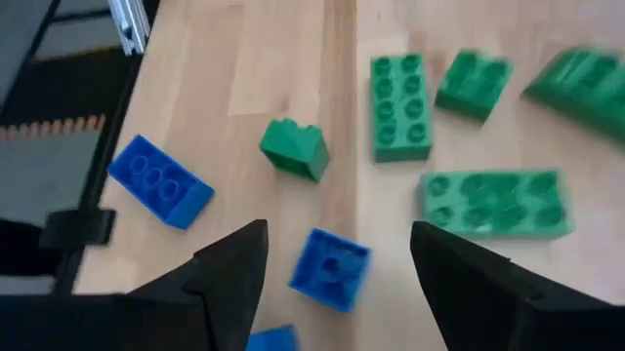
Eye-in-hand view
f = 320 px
- If you cropped inward from the left edge of this photo, which would be cut off first, the green studded block at pixel 484,205 or the blue block at pixel 168,189?
- the blue block
- Should a gripper that must stay clear of the green studded block at pixel 484,205 avoid moving right from the blue block at pixel 168,189, as seen by the camera?
- yes
